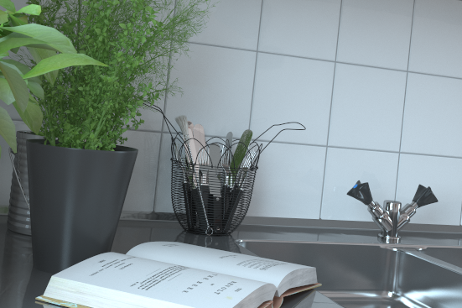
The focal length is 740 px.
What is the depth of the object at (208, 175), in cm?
144.9
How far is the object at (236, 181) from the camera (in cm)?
146.0
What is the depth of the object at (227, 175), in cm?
144.2
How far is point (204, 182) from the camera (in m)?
1.427
